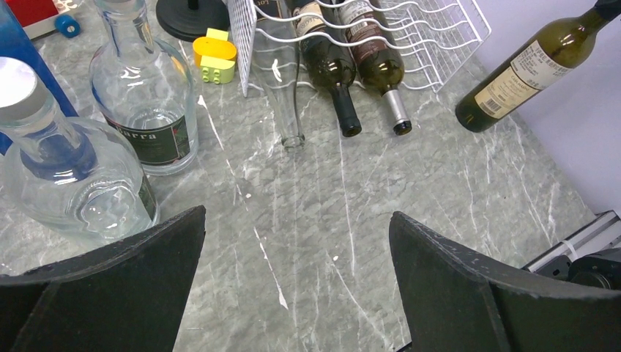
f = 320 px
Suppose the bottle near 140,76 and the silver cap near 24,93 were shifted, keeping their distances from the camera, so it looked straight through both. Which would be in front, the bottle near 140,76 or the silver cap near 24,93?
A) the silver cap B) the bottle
A
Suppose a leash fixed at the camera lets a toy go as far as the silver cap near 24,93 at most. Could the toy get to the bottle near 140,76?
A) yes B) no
B
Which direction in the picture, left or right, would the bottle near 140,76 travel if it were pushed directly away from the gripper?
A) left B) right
A
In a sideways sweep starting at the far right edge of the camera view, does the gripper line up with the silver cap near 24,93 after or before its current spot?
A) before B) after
B
